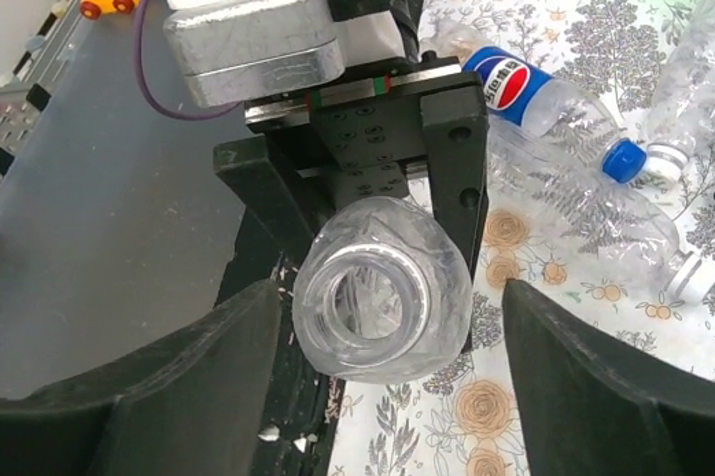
Ranked by vertical place in the image, with rank 1 nearest the top edge, which of the blue-labelled bottle @ (x=549, y=107) or the white cap @ (x=699, y=275) has the higher-numbered rank?
the white cap
Sweeping your gaze down the frame from its upper edge, which would you notice first, the white cap @ (x=699, y=275) or the blue-labelled bottle @ (x=549, y=107)?
the blue-labelled bottle
Which direction of camera yaw, right or left, would take the blue-labelled bottle @ (x=549, y=107) farther from the middle of the image?
left
Which direction, right or left, would the blue-labelled bottle @ (x=549, y=107) need to go to end up on the other side of the white cap @ (x=699, y=275) as seen by the camera?
right
